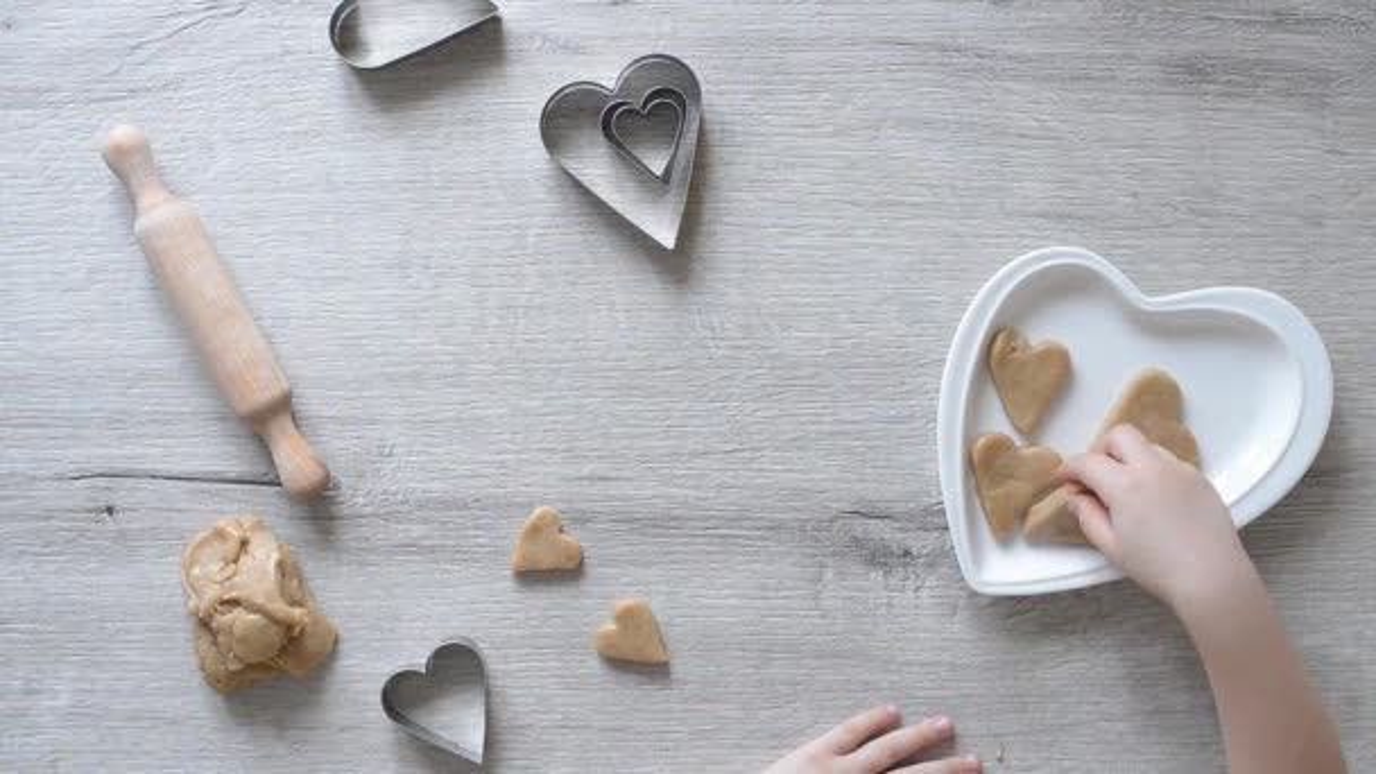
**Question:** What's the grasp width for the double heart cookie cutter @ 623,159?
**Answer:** The breadth of the double heart cookie cutter @ 623,159 is about 0.09 m.

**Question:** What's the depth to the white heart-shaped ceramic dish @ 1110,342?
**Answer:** The picture puts the white heart-shaped ceramic dish @ 1110,342 at a depth of 1.24 m.

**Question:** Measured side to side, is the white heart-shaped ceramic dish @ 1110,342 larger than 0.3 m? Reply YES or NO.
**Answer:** NO

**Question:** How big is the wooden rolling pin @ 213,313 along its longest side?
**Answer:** In real life, the wooden rolling pin @ 213,313 is about 0.22 m long.

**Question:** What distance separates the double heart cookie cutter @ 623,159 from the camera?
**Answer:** The double heart cookie cutter @ 623,159 sits 1.25 m from the camera.

